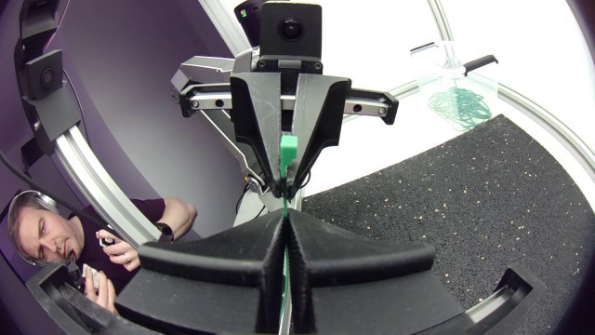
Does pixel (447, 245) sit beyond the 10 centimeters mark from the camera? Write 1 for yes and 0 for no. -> 1
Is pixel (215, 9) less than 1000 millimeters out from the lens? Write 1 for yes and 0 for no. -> 1
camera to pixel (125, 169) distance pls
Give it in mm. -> 1085 millimeters.
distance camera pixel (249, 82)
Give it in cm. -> 11.4 centimeters.
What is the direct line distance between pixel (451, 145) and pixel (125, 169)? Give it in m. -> 1.605 meters.
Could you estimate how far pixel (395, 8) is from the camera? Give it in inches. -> 21.3 inches.
